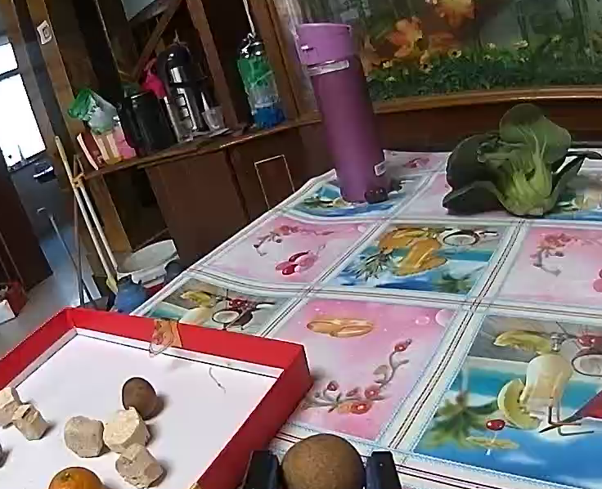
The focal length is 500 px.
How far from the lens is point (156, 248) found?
2055 mm

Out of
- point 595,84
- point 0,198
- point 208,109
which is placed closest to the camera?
point 595,84

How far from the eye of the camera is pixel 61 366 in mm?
383

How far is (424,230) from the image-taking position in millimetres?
473

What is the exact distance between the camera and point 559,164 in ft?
1.419

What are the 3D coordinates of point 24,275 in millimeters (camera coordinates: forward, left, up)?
(3353, 2051, -157)

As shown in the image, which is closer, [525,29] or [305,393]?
[305,393]

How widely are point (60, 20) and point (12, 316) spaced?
195.3 cm

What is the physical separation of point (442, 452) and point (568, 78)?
124.5 cm

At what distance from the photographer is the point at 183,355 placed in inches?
13.84

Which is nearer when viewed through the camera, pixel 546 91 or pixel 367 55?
pixel 546 91

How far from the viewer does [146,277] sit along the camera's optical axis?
1.861m

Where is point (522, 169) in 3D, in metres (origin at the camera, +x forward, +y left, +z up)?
(0.419, -0.196, 0.073)

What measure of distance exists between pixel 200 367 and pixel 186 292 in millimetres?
134

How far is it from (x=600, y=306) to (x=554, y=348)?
0.190ft

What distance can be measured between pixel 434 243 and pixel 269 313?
160 millimetres

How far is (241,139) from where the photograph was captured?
1.551 meters

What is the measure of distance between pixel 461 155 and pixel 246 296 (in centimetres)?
22.9

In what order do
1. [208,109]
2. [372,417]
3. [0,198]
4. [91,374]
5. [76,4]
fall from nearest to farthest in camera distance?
[372,417], [91,374], [208,109], [76,4], [0,198]

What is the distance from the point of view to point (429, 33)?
1.282 meters

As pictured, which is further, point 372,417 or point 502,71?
point 502,71

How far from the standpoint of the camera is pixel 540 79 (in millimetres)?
1188

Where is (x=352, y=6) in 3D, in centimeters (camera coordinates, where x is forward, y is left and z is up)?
(139.1, -14.3, 72.3)
